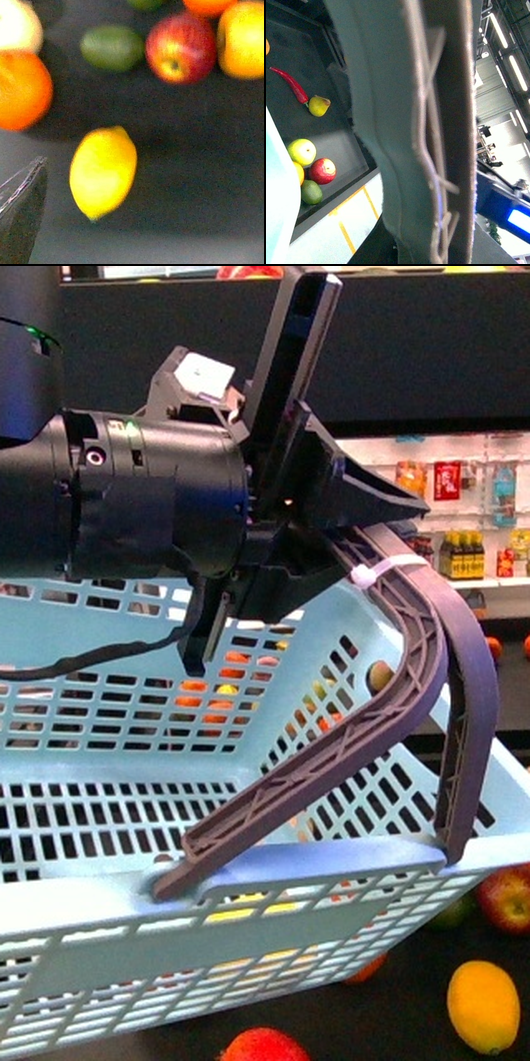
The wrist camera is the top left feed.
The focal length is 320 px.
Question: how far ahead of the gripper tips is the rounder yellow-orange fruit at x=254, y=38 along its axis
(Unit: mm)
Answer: Roughly 248mm.

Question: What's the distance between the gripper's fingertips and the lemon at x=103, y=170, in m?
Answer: Roughly 0.213m.

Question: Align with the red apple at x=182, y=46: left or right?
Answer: Right.

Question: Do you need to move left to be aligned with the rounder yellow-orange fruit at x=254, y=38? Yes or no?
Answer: No.

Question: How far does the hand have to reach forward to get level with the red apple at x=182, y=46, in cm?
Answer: Roughly 25.2cm.

